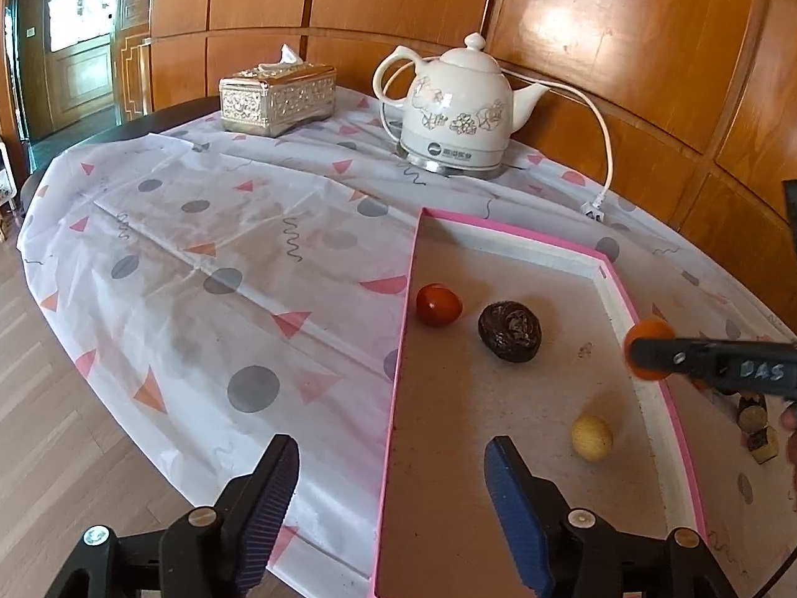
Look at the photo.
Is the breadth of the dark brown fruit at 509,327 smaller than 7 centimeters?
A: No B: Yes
B

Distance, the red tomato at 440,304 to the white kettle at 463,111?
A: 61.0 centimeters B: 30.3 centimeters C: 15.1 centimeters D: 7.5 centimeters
B

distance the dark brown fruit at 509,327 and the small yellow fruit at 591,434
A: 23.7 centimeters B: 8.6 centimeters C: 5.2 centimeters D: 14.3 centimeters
B

